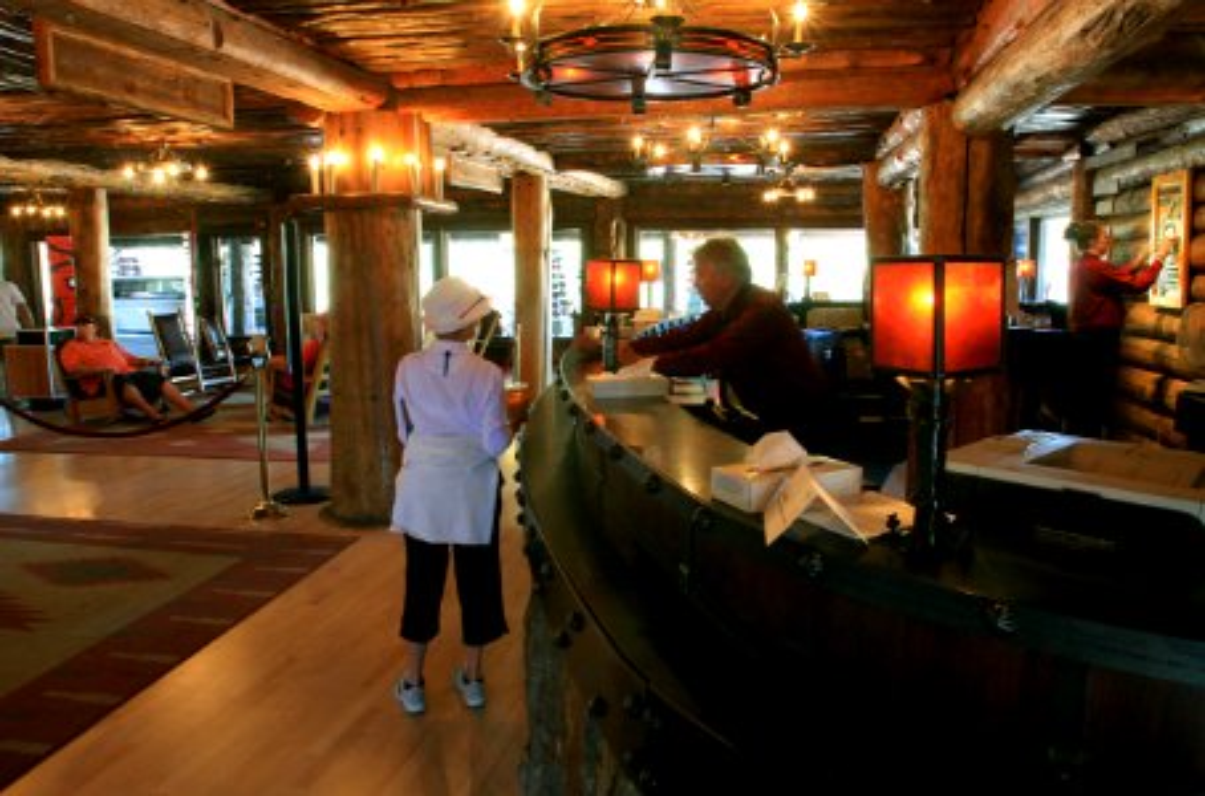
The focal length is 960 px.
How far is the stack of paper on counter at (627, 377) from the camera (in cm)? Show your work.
Endpoints: (587, 387), (667, 378)
Actual size ≈ 34.6 cm
Size in pixels = √((667 - 587)² + (387 - 378)²) = 81 px
Depth = focal length · actual size / size in pixels = 960 · 34.6 / 81 = 410.1 cm
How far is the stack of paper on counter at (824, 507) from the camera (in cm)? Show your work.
Endpoints: (763, 515), (914, 512)
Actual size ≈ 29.2 cm
Size in pixels = √((914 - 763)² + (515 - 512)²) = 151 px
Depth = focal length · actual size / size in pixels = 960 · 29.2 / 151 = 185.6 cm
